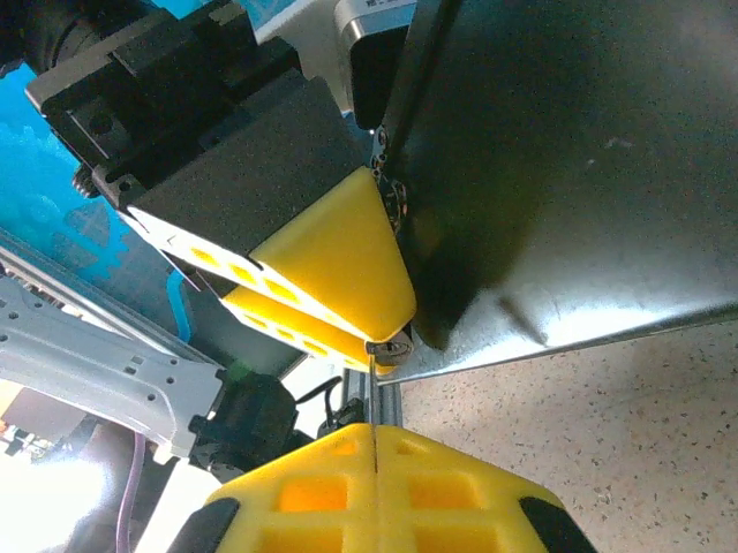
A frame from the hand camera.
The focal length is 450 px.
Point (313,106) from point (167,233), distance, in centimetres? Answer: 4.8 cm
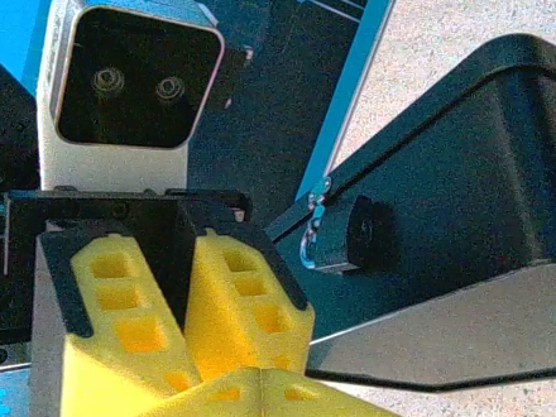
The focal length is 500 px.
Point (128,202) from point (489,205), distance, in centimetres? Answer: 11.7 cm
